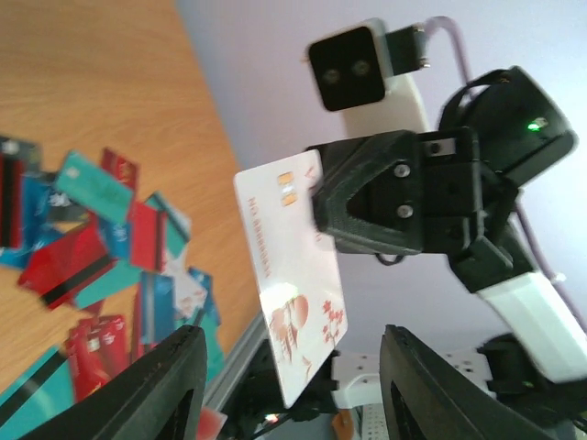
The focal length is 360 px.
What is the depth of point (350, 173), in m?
0.154
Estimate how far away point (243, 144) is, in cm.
75.1
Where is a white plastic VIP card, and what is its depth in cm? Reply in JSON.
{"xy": [292, 256], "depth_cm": 13.0}
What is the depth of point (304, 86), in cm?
68.5
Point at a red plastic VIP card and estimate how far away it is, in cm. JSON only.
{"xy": [68, 265], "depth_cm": 34.8}
